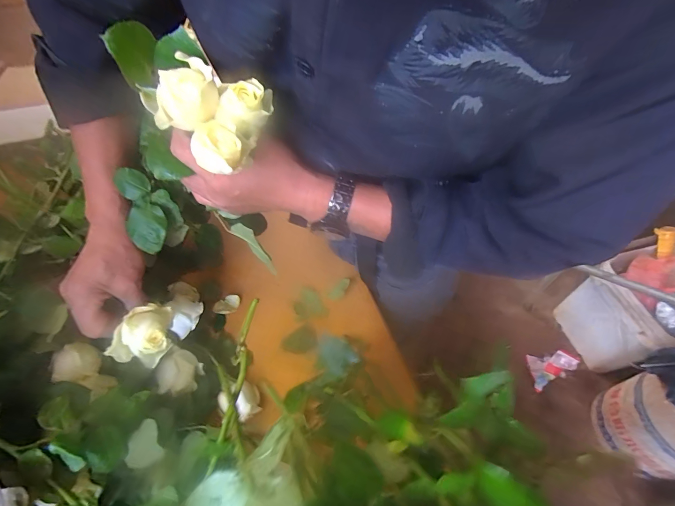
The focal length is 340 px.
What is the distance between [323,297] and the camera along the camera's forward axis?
546 millimetres

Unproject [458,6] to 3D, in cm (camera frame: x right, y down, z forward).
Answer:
(6.0, -12.1, 16.9)

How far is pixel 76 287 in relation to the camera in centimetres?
35.3

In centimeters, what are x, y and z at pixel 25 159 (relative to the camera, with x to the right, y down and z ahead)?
(-54.9, -16.4, 60.4)

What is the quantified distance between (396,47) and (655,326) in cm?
117.9

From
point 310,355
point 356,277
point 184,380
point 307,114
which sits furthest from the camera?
point 356,277

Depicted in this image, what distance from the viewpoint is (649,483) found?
962 millimetres

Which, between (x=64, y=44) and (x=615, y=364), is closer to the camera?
(x=64, y=44)

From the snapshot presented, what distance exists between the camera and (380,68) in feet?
0.648

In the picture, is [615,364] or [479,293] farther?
[479,293]

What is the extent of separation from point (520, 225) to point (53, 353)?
0.495 m

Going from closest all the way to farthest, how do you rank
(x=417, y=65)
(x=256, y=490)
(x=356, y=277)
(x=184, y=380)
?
(x=417, y=65) → (x=256, y=490) → (x=184, y=380) → (x=356, y=277)

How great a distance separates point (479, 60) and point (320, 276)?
1.378ft

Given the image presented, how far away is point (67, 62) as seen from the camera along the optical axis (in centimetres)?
33.1

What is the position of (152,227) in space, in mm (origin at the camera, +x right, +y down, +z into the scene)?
(-191, -26, 355)

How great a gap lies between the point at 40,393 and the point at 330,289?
0.370m

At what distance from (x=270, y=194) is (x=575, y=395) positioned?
133.2 cm

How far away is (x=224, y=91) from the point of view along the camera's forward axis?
0.886 ft

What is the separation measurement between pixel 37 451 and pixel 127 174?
10.68 inches

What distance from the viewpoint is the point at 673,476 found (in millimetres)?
908

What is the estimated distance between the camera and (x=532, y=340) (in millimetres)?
1272

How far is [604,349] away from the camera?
43.95 inches

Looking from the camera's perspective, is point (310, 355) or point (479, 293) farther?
point (479, 293)
